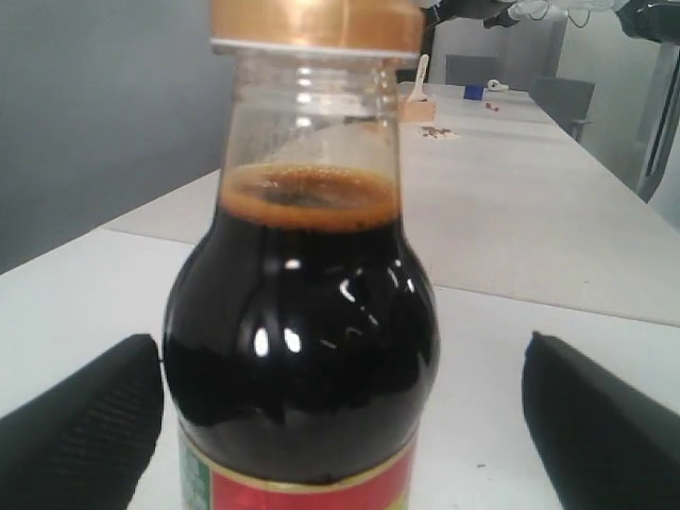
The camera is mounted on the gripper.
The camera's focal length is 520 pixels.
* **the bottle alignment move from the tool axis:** left 9 mm, then up 16 mm
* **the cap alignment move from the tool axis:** left 1 mm, then up 73 mm
